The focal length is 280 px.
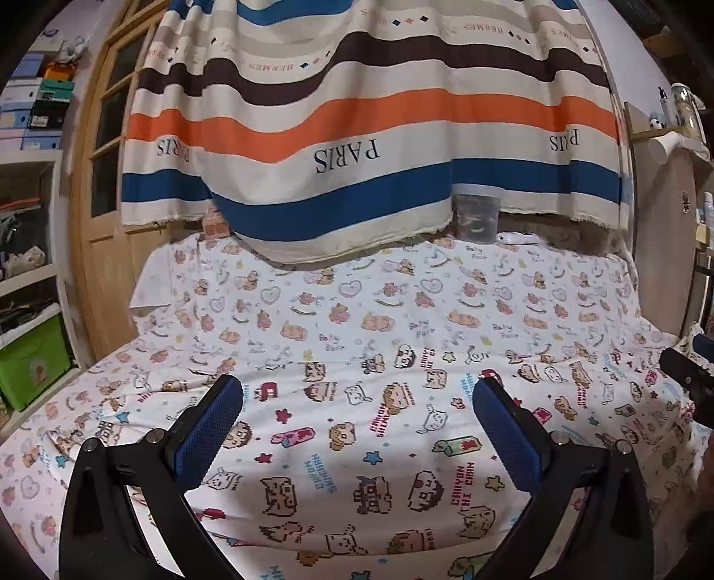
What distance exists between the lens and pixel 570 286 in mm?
409

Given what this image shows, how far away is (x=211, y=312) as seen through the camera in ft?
1.519

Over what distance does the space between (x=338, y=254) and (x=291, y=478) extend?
334mm

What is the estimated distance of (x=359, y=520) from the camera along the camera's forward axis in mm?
131

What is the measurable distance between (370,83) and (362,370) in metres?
0.428

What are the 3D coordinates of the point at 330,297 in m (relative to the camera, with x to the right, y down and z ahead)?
(-0.039, -0.001, 0.418)

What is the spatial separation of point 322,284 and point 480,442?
32.3 cm

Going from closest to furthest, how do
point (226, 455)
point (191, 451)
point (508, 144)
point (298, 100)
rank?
1. point (191, 451)
2. point (226, 455)
3. point (298, 100)
4. point (508, 144)

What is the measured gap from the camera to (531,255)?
0.442m

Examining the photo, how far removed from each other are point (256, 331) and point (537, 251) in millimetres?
538

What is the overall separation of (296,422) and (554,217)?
2.311ft

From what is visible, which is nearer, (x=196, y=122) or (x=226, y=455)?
(x=226, y=455)

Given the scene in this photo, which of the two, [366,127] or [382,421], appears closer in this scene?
[382,421]

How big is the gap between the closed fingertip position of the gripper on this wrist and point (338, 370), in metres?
0.160

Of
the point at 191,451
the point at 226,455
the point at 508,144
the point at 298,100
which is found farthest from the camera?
the point at 508,144

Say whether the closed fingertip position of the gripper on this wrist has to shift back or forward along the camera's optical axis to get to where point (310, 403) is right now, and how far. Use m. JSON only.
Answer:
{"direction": "forward", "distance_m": 0.107}

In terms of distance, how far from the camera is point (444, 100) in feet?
1.215

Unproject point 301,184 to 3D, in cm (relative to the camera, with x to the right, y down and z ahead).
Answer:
(-7.5, -15.7, 35.3)

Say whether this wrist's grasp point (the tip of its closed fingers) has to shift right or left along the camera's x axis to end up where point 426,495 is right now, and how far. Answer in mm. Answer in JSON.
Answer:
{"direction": "right", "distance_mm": 48}

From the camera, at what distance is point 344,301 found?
0.411 metres

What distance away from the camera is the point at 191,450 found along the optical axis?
62 millimetres

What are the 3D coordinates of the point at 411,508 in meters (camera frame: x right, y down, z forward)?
(0.037, 0.137, 0.138)

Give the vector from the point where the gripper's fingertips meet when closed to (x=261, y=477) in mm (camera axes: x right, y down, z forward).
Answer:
(-69, 97, 32)

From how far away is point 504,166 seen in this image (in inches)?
17.12

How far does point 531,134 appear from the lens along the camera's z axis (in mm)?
393

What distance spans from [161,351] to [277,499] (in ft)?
1.055

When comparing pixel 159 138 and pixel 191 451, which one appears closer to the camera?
pixel 191 451
